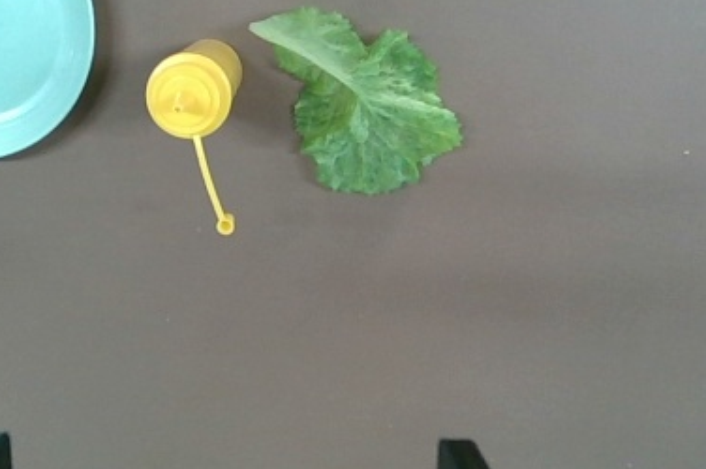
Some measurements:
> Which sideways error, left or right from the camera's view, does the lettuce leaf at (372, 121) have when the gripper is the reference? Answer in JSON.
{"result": "right"}
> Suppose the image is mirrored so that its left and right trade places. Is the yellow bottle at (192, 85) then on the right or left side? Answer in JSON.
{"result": "right"}
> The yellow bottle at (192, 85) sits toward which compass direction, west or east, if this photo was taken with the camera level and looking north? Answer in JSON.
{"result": "west"}
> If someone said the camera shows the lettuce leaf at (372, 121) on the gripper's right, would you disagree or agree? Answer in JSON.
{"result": "agree"}
